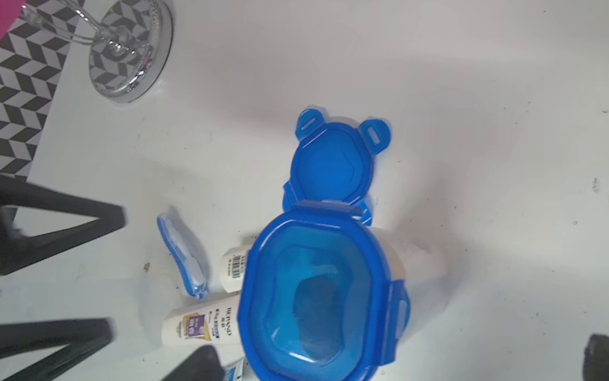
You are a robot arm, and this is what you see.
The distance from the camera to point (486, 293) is 0.263 meters.
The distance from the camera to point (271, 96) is 0.414 meters.
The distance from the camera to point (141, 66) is 0.527 meters.
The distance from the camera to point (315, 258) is 0.185 meters.
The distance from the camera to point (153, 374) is 0.100 meters.
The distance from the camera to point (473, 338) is 0.265 meters.
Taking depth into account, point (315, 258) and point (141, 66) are 0.445 meters apart.
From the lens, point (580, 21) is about 0.246 meters away.
